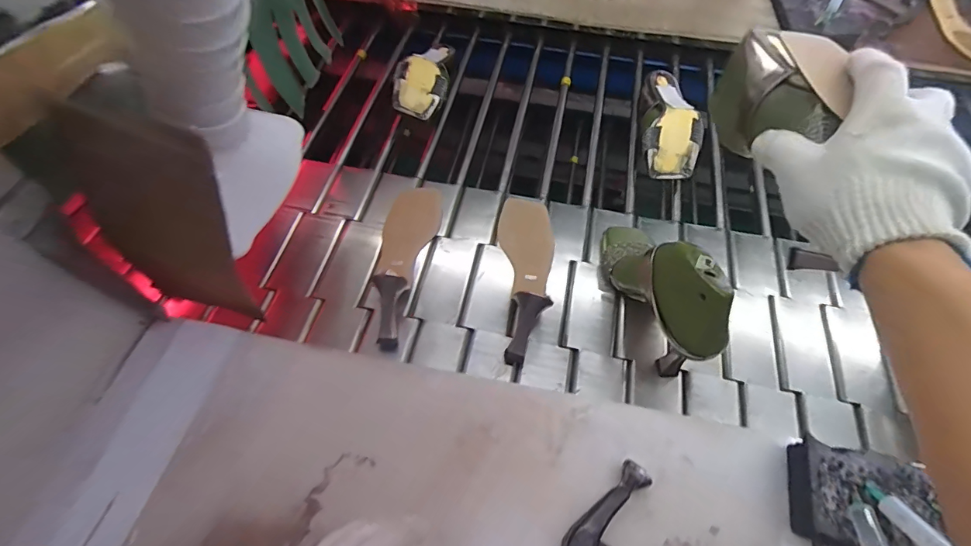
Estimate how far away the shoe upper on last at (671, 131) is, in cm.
69.4
